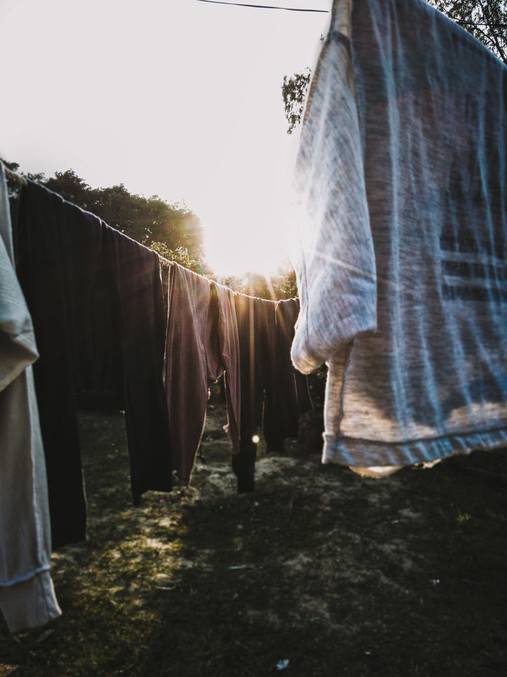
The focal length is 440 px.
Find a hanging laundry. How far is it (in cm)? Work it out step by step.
Pixel: (93, 344)
Edge pixels: (74, 206), (82, 539)
Size in pixels = √((82 - 74)² + (539 - 206)²) = 333 px
Actual size ≈ 95.0 cm
Depth = focal length · actual size / size in pixels = 440 · 95.0 / 333 = 125.5 cm
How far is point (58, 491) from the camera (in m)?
1.082
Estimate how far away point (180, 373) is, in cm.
160.4
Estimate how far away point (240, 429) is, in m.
1.933
